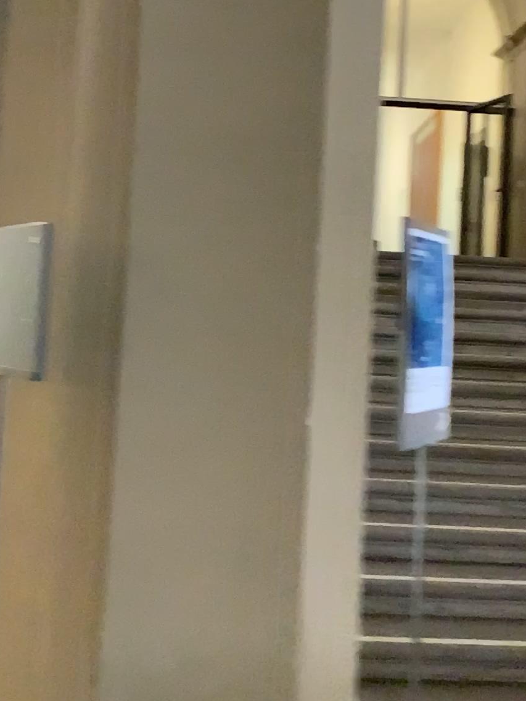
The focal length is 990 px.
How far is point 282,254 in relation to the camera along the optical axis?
2716 mm

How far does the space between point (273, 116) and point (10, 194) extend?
0.94 metres

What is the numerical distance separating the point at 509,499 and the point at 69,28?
310 cm

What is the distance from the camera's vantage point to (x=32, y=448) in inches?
121

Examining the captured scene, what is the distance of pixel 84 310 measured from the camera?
2.85 m

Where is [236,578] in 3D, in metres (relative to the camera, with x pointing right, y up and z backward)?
(-0.07, -0.61, -2.74)

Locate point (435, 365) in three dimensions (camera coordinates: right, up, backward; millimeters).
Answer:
(579, -49, -3321)

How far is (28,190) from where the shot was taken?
3.08m

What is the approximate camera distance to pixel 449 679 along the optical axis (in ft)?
12.1

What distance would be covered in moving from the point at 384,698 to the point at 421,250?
1.58 m

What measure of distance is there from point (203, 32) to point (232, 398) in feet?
3.35

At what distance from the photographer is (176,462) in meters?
2.72

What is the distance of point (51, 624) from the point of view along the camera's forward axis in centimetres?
291

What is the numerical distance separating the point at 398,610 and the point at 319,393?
1.51 meters

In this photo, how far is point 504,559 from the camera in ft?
14.5

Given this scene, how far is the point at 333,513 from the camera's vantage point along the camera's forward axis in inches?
112

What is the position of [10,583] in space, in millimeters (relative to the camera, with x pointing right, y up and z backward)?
(-771, -703, -3107)

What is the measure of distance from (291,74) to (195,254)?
576 mm
